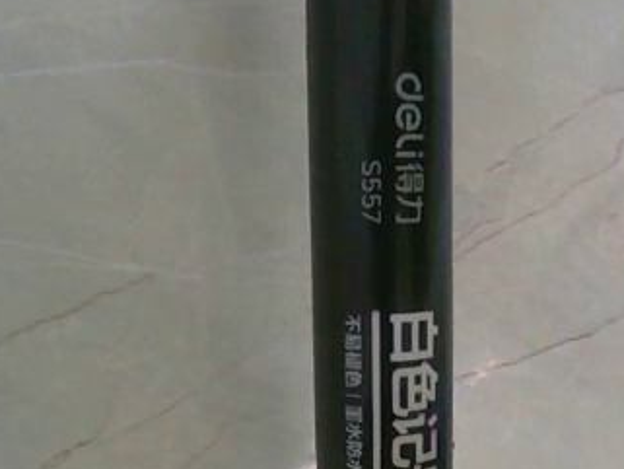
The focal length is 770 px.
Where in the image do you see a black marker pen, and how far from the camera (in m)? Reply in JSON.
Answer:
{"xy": [380, 250], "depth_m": 0.073}

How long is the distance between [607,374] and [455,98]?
0.184ft

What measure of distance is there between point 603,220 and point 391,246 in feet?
0.215

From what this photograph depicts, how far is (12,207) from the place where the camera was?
9.5 centimetres

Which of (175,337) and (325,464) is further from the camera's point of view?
(175,337)

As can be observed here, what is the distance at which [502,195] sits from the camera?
117 millimetres

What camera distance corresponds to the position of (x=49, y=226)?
97 mm

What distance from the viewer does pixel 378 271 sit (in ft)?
0.240

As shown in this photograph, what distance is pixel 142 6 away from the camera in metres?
0.097

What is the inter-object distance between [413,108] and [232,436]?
0.057 metres

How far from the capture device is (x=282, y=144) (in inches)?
4.13

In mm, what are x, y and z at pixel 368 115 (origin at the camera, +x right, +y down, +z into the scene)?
(5, -11, 73)

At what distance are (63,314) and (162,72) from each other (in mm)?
32

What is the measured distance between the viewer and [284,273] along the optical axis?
0.351 feet

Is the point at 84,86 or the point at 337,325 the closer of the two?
the point at 337,325

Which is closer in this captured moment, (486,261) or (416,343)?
(416,343)

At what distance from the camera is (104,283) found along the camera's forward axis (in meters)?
0.099

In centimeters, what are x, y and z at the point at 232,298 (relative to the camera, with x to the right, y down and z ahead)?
(-1.1, 0.9, 10.5)
